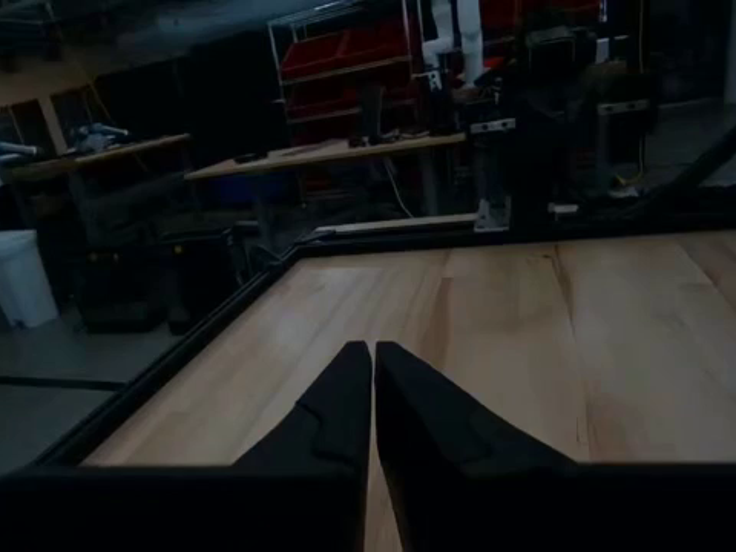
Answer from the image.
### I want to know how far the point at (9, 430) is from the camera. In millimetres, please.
2037mm

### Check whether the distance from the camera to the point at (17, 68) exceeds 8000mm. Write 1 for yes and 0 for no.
0

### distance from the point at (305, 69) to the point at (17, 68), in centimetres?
282.1cm

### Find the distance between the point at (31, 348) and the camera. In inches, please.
111.6in

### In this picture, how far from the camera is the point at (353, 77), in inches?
141.3in

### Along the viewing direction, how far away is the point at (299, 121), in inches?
145.2in

